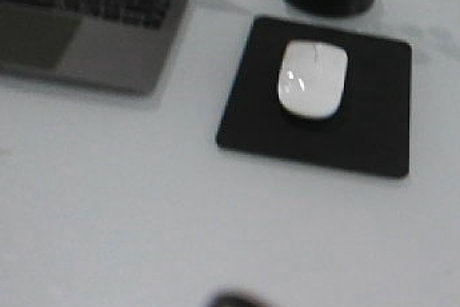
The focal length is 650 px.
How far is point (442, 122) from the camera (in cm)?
61.1
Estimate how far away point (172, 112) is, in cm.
57.1
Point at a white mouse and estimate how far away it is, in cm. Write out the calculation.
Pixel: (310, 84)
Endpoints: (279, 74), (343, 85)
Size in the image = √((343 − 279)² + (85 − 74)²) = 65 px
True size ≈ 5.9 cm
Distance = focal length × true size ÷ size in the image = 650 × 5.9 ÷ 65 = 59.0 cm
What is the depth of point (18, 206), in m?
0.478
